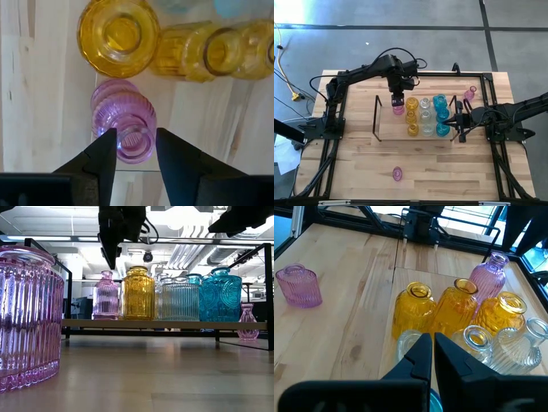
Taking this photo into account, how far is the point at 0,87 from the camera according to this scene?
252 mm

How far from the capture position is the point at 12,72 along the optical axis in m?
0.251

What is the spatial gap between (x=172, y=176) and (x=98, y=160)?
3.7cm

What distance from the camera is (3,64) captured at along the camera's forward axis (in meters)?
0.246

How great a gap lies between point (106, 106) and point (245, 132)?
0.317 m

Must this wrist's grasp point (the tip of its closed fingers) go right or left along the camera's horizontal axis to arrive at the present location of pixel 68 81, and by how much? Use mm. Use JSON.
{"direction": "left", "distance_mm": 105}

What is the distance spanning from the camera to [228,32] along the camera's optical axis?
142mm

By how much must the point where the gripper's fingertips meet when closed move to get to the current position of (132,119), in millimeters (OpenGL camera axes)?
(-5, 8, -24)

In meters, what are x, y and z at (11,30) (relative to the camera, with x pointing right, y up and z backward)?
(-0.172, 0.100, -0.238)

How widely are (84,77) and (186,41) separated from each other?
16.7cm

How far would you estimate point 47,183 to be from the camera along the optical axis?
33 mm

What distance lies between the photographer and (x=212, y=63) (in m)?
0.146

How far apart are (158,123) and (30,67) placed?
20.1 centimetres

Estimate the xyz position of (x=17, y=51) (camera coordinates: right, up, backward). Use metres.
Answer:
(-0.168, 0.073, -0.246)

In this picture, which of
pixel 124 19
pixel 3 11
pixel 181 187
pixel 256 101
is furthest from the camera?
pixel 256 101

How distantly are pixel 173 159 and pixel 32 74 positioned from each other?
0.252m

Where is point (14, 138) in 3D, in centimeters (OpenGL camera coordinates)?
(-19.3, -5.6, -27.4)

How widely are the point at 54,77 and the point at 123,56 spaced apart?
16.6cm

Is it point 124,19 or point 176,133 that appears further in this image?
point 176,133

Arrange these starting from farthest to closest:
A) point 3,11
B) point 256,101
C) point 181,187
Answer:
point 256,101
point 3,11
point 181,187

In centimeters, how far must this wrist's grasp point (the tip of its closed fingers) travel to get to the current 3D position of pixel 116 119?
3.4

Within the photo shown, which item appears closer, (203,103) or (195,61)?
(195,61)

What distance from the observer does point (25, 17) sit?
0.238 meters

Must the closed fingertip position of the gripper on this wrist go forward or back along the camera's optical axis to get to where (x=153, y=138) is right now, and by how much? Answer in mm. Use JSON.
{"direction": "forward", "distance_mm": 22}

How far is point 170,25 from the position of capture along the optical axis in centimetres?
24.1

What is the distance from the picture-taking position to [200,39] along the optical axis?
150 millimetres

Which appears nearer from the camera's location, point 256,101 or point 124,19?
point 124,19
